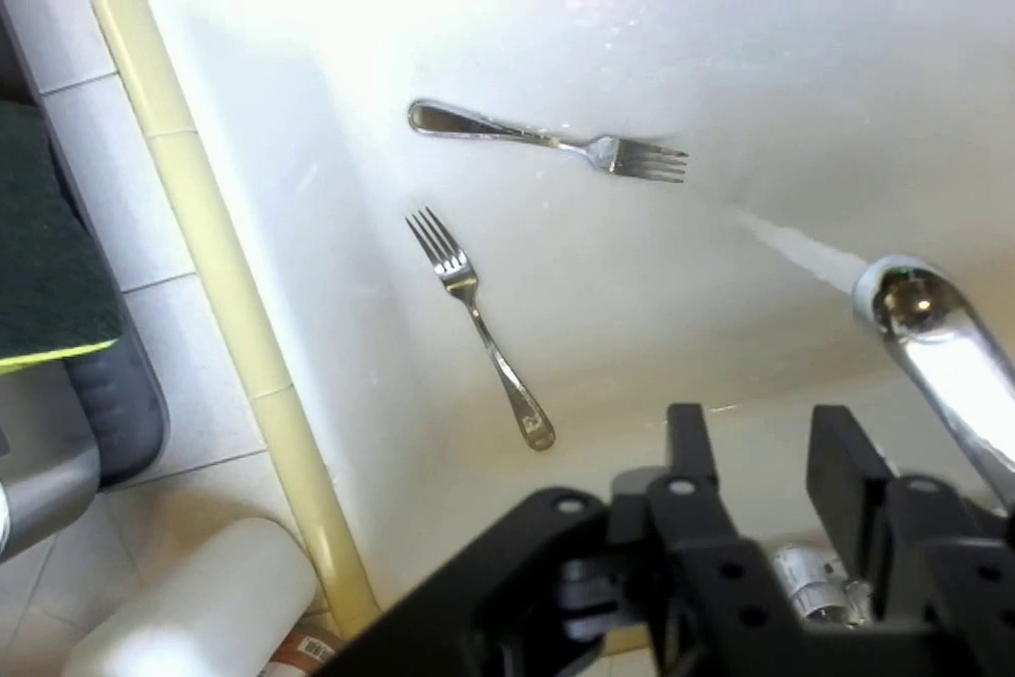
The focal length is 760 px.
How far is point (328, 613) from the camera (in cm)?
48.2
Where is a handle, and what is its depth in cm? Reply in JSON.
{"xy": [532, 422], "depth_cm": 63.1}
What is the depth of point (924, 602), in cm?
10.3
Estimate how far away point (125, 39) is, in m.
0.41
